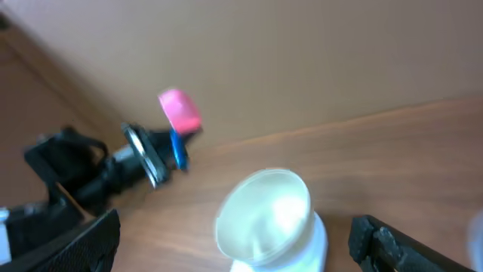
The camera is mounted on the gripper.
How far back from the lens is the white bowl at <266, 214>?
455 millimetres.
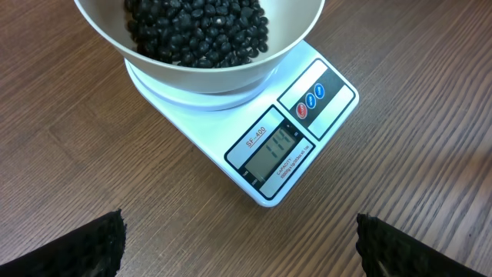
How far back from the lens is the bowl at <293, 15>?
205 millimetres.
